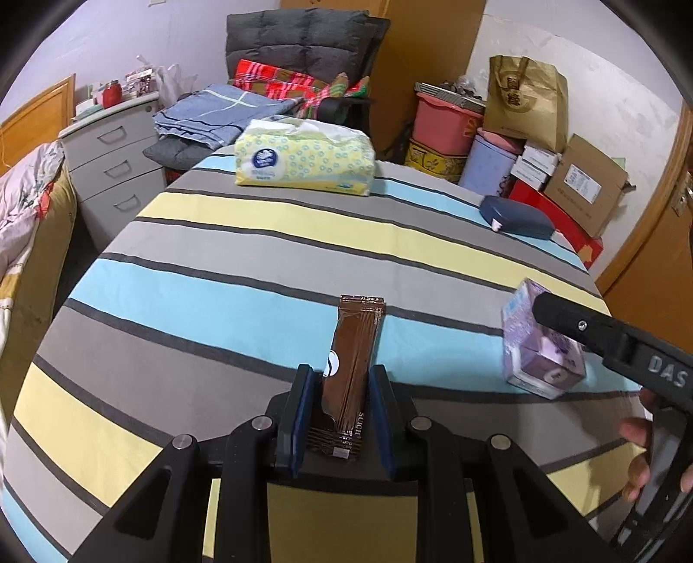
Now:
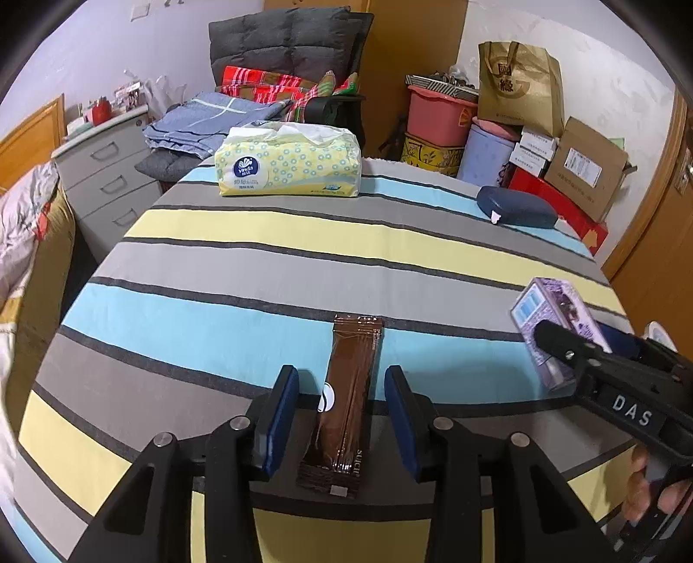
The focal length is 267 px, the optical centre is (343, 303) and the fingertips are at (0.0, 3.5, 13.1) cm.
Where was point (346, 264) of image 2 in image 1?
[358, 257]
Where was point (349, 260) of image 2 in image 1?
[362, 253]
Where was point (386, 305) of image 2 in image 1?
[396, 296]
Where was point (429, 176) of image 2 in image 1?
[436, 182]
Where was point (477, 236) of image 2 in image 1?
[480, 242]
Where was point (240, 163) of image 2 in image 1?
[259, 154]
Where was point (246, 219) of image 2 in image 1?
[263, 208]
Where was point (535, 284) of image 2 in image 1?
[525, 284]
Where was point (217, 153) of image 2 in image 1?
[238, 143]
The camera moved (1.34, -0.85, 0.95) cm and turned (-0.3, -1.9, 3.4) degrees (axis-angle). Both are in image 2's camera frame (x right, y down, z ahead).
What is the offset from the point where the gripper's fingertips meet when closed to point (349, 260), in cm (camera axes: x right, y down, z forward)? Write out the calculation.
Match in image 1: (362, 253)
Lens distortion: small
With the camera's turn undone = (362, 253) rotated by (0.3, 1.9, -3.4) degrees = (368, 250)
Parallax in x = 368 − 349 = 19 px
Pixels from centre = 368 − 343 = 25 px
Depth = (focal length × move right − pixels from centre × move ahead) ÷ parallax = (267 × 1.34 − 25 × 0.95) ÷ 19 = (357.78 − 23.75) ÷ 19 = 334.03 ÷ 19 = 17.6 cm
Right of the camera = (x − centre x) × depth ÷ focal length = (349 − 343) × 17.6 ÷ 267 = 0.4 cm
Down from the camera = (y − centre y) × depth ÷ focal length = (260 − 303) × 17.6 ÷ 267 = -2.8 cm
Offset = (right, down, depth) − fingertips = (0.4, -2.8, 17.6) − (0.0, 3.5, 13.1) = (0.4, -6.3, 4.5) cm
If I closed now, would that point be between the fingertips? no
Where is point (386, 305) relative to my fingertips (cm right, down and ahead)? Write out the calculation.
Match in image 1: (396, 296)
Lens distortion: small
With the camera's turn undone = (396, 296) rotated by (0.3, 1.9, -3.4) degrees = (405, 291)
Parallax in x = 405 − 386 = 19 px
Pixels from centre = 405 − 343 = 62 px
Depth = (focal length × move right − pixels from centre × move ahead) ÷ parallax = (267 × 1.34 − 62 × 0.95) ÷ 19 = (357.78 − 58.9) ÷ 19 = 298.88 ÷ 19 = 15.7 cm
Right of the camera = (x − centre x) × depth ÷ focal length = (386 − 343) × 15.7 ÷ 267 = 2.5 cm
Down from the camera = (y − centre y) × depth ÷ focal length = (305 − 303) × 15.7 ÷ 267 = 0.1 cm
Offset = (right, down, depth) − fingertips = (2.5, 0.1, 15.7) − (0.0, 3.5, 13.1) = (2.5, -3.4, 2.6) cm
If I closed now, would that point be between the fingertips? no
